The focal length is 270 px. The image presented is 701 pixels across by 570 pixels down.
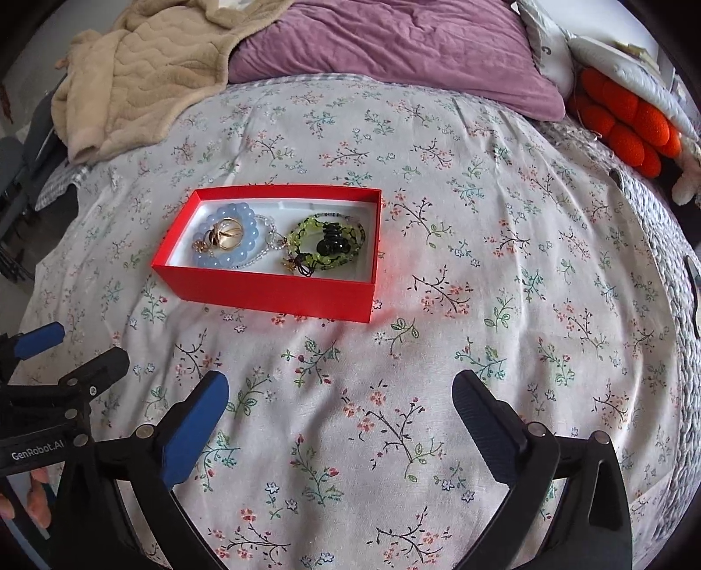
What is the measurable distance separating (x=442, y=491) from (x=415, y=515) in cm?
2.5

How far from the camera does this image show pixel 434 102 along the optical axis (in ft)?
1.093

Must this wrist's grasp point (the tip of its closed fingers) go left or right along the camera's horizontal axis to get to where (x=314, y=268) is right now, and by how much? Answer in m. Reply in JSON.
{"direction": "left", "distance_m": 0.021}

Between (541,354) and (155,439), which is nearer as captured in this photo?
(155,439)

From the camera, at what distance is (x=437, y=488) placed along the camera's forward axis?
0.140m

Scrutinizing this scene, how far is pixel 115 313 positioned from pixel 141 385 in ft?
0.310

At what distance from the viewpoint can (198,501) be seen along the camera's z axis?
0.441 feet

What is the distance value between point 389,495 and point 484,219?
0.886 ft

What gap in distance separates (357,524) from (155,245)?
1.075ft

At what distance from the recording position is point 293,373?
19.0cm

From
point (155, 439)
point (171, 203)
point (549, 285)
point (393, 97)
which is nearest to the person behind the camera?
point (155, 439)

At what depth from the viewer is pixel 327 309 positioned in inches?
7.84

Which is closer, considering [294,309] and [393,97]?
[294,309]

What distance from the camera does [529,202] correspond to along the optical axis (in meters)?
0.259

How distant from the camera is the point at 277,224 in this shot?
0.219 m

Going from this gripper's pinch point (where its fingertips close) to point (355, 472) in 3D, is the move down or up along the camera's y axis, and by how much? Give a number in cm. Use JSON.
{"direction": "down", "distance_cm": 8.0}

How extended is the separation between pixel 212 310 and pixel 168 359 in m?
0.061

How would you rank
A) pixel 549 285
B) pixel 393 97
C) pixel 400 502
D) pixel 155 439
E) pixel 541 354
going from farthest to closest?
1. pixel 393 97
2. pixel 549 285
3. pixel 541 354
4. pixel 400 502
5. pixel 155 439

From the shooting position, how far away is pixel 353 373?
18.7 cm

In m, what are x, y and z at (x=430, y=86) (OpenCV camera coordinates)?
(0.184, -0.442, 0.418)

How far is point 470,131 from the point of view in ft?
0.981

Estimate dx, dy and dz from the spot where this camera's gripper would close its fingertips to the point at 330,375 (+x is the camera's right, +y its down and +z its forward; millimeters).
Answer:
(-10, 20, 58)

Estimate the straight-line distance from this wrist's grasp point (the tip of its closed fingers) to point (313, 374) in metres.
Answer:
0.067

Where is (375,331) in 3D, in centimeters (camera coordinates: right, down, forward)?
(2.5, 2.7, 20.4)

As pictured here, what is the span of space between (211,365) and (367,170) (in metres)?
0.261

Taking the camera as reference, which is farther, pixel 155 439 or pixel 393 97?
pixel 393 97

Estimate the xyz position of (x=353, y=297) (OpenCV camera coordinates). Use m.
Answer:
(0.007, 0.000, 0.178)
